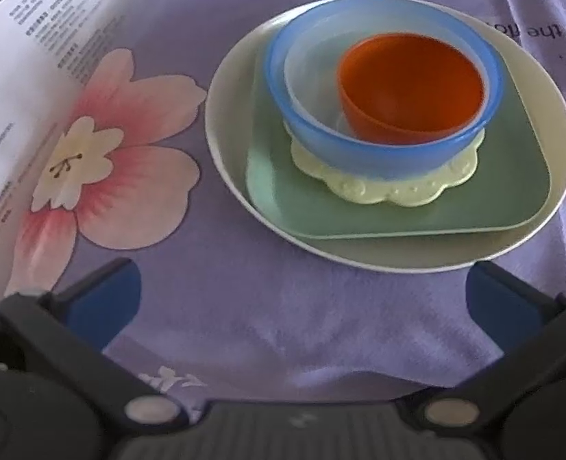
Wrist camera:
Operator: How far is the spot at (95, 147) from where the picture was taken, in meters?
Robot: 0.265
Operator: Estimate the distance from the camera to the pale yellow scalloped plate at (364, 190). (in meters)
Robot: 0.219
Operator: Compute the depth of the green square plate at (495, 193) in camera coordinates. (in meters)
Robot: 0.220
